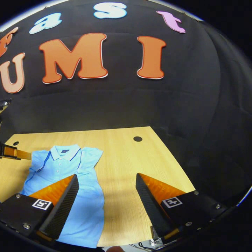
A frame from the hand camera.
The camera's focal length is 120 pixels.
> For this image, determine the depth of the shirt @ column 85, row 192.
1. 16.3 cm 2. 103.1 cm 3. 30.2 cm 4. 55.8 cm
3
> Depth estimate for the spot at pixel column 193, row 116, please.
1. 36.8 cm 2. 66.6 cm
2
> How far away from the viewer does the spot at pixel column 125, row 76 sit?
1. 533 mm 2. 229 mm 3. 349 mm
1
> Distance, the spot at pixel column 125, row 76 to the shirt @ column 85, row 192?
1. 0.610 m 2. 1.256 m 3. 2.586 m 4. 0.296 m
1
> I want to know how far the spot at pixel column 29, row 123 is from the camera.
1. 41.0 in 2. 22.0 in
2
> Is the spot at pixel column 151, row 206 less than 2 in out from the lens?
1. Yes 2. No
2
